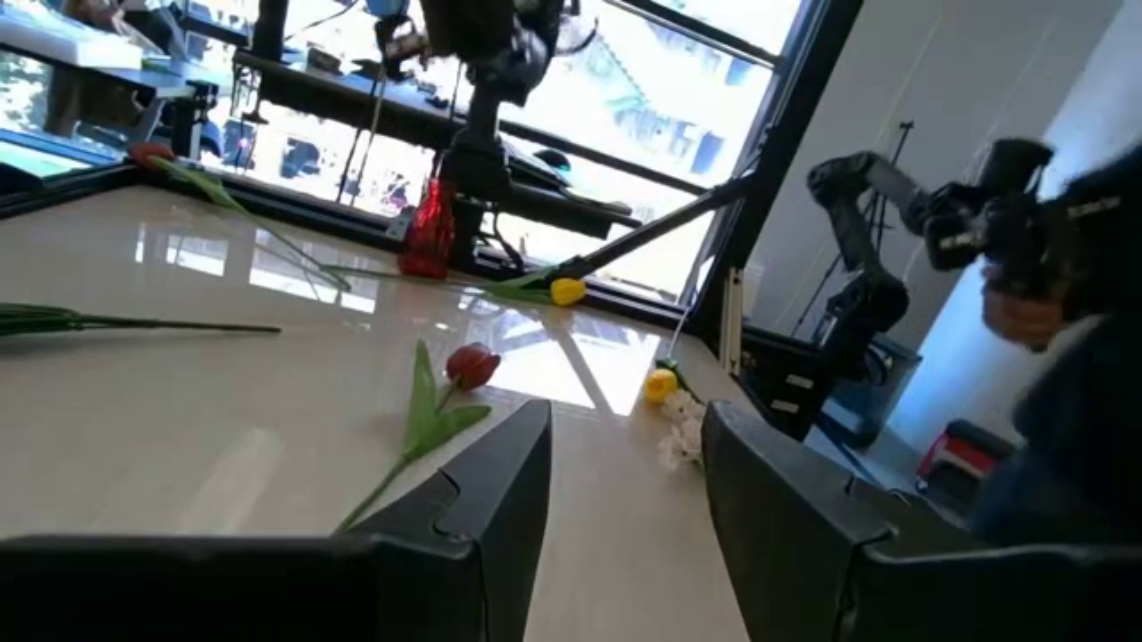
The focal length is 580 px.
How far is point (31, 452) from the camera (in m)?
0.277
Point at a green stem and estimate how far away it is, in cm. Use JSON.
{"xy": [402, 464], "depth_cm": 35.8}
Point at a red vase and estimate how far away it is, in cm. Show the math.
Location: (430, 238)
Edge pixels: (412, 225), (454, 233)
Apparent size = sqrt((454 - 412)**2 + (233 - 225)**2) = 43 px
Actual size ~ 5.0 cm
Distance from the camera = focal length * actual size / apparent size = 580 * 5.0 / 43 = 67.4 cm
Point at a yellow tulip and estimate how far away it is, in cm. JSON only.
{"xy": [568, 288], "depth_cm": 75.9}
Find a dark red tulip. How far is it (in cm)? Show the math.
Location: (473, 364)
Edge pixels: (454, 384), (488, 350)
Apparent size = sqrt((488 - 454)**2 + (384 - 350)**2) = 48 px
Actual size ~ 3.9 cm
Distance from the camera = focal length * actual size / apparent size = 580 * 3.9 / 48 = 47.1 cm
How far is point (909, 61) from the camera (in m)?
2.973
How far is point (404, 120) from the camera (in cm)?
103.9
